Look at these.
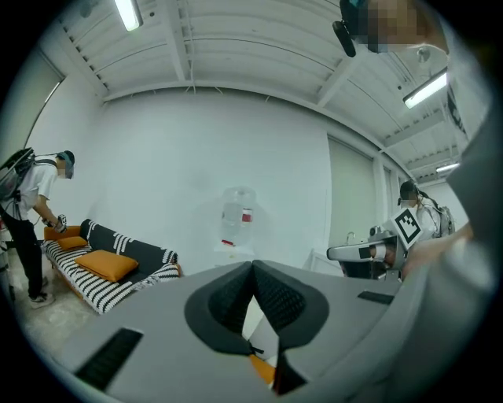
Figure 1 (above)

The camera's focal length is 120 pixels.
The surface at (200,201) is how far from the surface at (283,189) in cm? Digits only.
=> 87
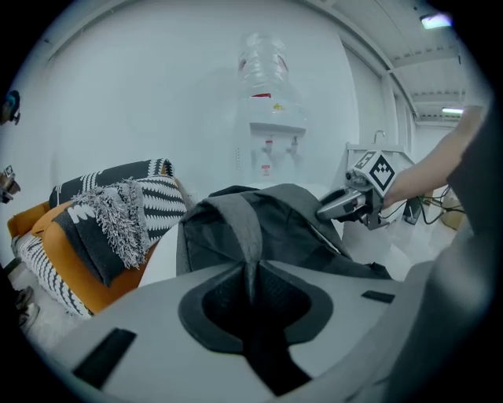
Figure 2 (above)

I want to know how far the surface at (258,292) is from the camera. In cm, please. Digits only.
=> 10
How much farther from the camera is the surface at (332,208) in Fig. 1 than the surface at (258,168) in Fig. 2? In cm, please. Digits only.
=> 99
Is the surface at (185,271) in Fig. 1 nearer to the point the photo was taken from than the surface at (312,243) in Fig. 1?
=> yes
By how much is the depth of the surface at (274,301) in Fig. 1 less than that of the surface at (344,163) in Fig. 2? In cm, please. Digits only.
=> 84
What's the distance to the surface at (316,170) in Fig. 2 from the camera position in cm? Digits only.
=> 86
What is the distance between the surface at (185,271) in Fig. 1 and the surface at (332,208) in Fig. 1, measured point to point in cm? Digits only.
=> 195
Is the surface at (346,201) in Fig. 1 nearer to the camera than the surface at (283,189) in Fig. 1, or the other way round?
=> surface at (283,189) in Fig. 1
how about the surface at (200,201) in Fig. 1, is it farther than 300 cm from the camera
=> no
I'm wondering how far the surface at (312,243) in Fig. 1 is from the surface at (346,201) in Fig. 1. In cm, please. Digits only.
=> 100
